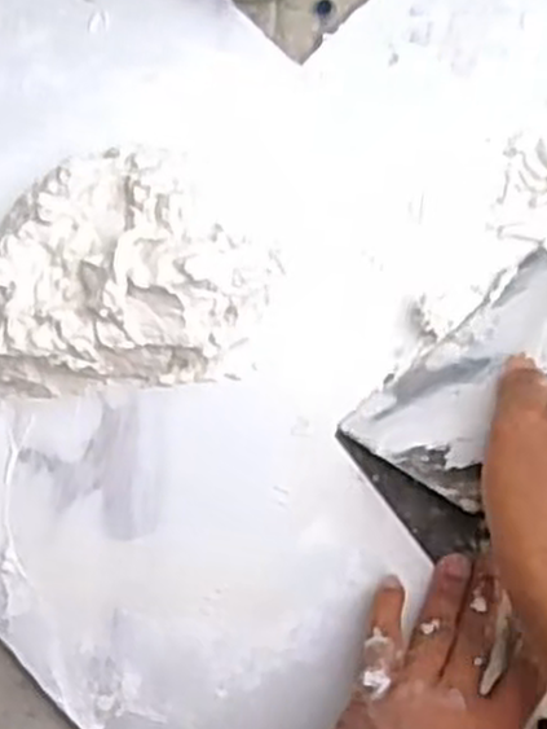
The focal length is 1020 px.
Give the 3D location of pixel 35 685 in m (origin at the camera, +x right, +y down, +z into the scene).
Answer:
(-0.140, 0.189, 0.581)

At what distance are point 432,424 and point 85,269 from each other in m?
0.209

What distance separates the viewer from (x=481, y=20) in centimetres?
63.5

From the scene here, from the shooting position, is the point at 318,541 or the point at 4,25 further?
the point at 4,25

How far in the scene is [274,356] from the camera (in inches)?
23.78

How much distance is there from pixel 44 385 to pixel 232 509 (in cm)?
13.1

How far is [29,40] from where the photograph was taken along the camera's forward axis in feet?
2.127

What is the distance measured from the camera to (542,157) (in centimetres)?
61.5

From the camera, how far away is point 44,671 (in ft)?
1.883

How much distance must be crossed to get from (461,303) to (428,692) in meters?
0.225

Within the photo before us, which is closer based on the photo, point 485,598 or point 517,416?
point 517,416

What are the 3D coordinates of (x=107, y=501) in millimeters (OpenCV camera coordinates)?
(-97, 81, 590)

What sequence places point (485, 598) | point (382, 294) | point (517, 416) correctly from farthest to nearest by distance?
point (382, 294) > point (485, 598) > point (517, 416)

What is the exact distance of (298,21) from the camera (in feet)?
2.142

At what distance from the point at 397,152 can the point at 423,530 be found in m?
0.228

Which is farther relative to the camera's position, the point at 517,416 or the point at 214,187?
the point at 214,187

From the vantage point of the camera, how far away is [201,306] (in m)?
0.558

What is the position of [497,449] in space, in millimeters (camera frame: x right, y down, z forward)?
(110, 42, 501)

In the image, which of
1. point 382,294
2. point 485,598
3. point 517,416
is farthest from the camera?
point 382,294

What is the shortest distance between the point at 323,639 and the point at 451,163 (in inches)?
11.44

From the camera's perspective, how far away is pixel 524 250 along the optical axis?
0.602 meters

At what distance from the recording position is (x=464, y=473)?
21.31 inches

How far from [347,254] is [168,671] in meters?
0.266
